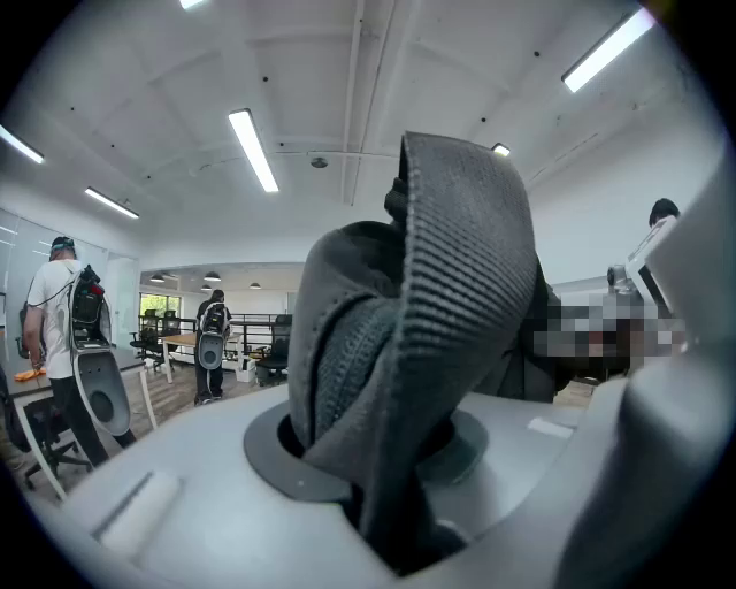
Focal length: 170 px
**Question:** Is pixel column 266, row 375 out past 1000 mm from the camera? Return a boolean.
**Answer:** true

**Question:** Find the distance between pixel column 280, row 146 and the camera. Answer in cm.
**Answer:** About 204.5 cm.

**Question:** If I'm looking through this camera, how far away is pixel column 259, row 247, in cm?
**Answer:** The camera is 306.4 cm from pixel column 259, row 247.

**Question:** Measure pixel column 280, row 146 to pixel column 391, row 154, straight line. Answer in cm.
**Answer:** My estimate is 174.7 cm.

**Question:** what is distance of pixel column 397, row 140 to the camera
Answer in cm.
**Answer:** Its depth is about 201.4 cm.

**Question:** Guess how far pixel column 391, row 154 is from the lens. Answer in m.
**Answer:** Pixel column 391, row 154 sits about 2.278 m away.

